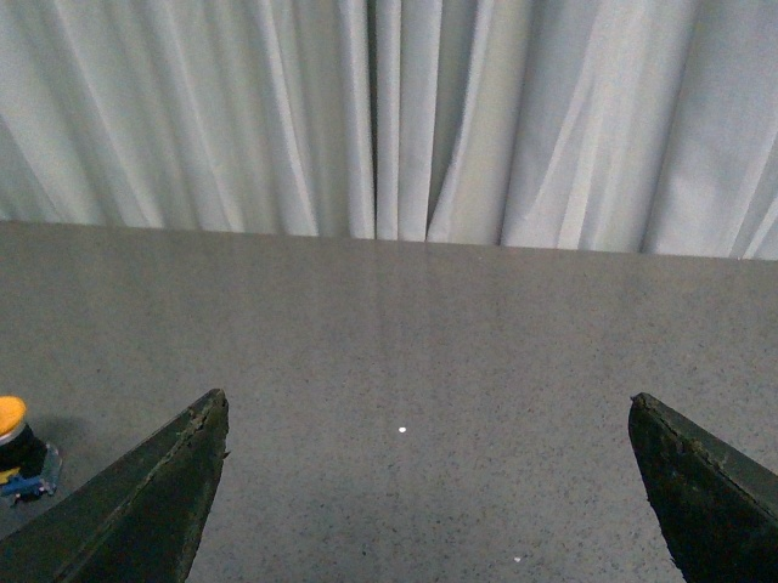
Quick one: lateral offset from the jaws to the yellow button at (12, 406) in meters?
left 0.272
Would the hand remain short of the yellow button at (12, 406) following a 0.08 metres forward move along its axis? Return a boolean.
True
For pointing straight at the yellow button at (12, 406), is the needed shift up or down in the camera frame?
down
